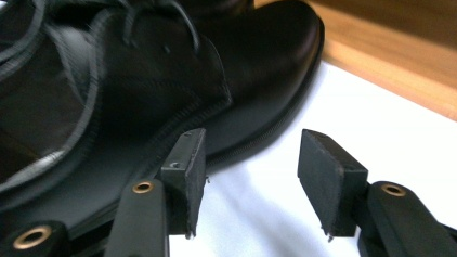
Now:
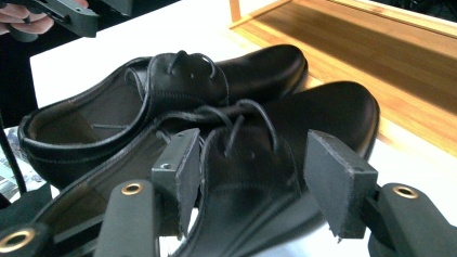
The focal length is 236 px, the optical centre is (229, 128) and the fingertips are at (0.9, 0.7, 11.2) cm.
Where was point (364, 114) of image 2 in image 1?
[307, 35]
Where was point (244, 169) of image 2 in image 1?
[155, 64]
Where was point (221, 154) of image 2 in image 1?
[120, 41]
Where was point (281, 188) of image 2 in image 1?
[208, 93]
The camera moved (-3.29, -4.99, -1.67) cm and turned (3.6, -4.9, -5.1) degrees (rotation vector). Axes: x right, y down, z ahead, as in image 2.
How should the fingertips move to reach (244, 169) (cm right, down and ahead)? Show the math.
Same point in image 1: (155, 64)
Lens distortion: small
With the camera's turn undone = (155, 64) rotated by (-3.6, 4.9, 5.1) degrees = (183, 76)
Shift in y = 76 − 169 = -93 px
Pixels from centre = 76 − 128 = -52 px
Depth = (focal length × move down − pixels from centre × move ahead) / shift = (236 × (-4.99) − (-52) × (-1.67)) / (-93) = (-1177.64 − 86.84) / (-93) = -1264.48 / (-93) = 13.6 cm
Right of the camera = (x − centre x) × depth / focal length = (244 − 229) × 13.6 / 236 = 0.9 cm
Down from the camera = (y − centre y) × depth / focal length = (169 − 128) × 13.6 / 236 = 2.4 cm
From the fingertips = (right, down, depth) − fingertips = (0.9, 2.4, 13.6) − (0.9, 0.7, 11.2) = (0.0, 1.7, 2.4) cm
Between the fingers? no
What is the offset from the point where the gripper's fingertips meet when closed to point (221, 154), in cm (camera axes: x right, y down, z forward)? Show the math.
Same point in image 1: (120, 41)
Lens distortion: small
With the camera's turn undone = (120, 41) rotated by (-3.6, 4.9, 5.1) degrees = (153, 52)
Shift in y = 52 − 154 = -102 px
Pixels from centre = 52 − 128 = -76 px
Depth = (focal length × move down − pixels from centre × move ahead) / shift = (236 × (-4.99) − (-76) × (-1.67)) / (-102) = (-1177.64 − 126.92) / (-102) = -1304.56 / (-102) = 12.8 cm
Right of the camera = (x − centre x) × depth / focal length = (221 − 229) × 12.8 / 236 = -0.4 cm
Down from the camera = (y − centre y) × depth / focal length = (154 − 128) × 12.8 / 236 = 1.4 cm
From the fingertips = (right, down, depth) − fingertips = (-0.4, 1.4, 12.8) − (0.9, 0.7, 11.2) = (-1.3, 0.7, 1.6) cm
Between the fingers? maybe
